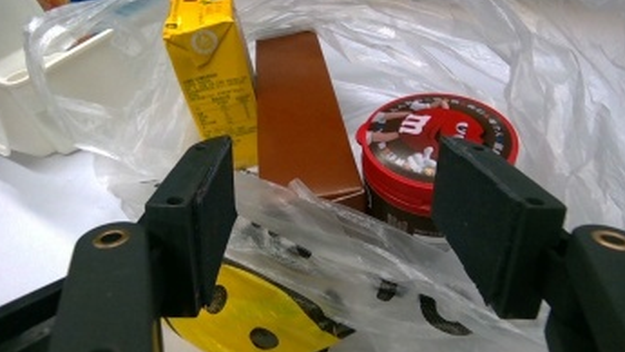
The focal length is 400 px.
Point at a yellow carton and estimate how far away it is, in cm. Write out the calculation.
Location: (212, 69)
Edges: (182, 89), (250, 71)
Size in the image = √((250 - 182)² + (89 - 71)²) = 70 px
True size ≈ 4.2 cm
Depth = focal length · true size / size in the image = 400 · 4.2 / 70 = 24.0 cm
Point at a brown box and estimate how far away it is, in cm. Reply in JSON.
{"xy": [301, 115], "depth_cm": 22.5}
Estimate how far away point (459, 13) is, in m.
0.238
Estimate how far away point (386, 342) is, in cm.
16.1
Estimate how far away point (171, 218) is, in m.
0.070
